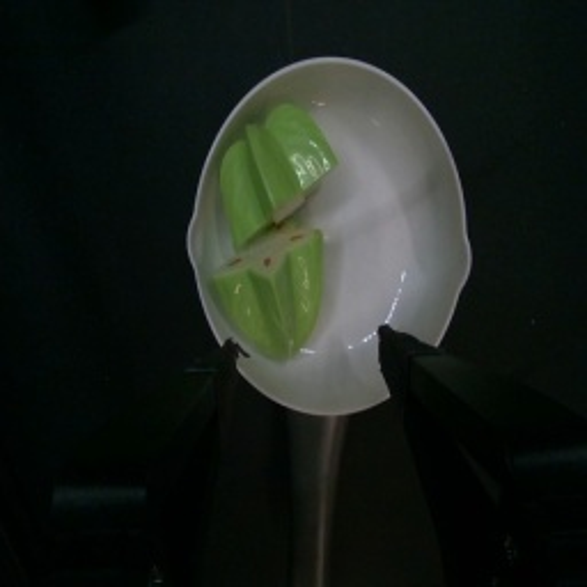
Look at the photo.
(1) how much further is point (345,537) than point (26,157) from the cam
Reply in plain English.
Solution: Depth difference is 41 mm.
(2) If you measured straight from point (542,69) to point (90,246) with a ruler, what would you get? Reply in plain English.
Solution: Roughly 260 mm.
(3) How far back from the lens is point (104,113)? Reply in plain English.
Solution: 200 mm.
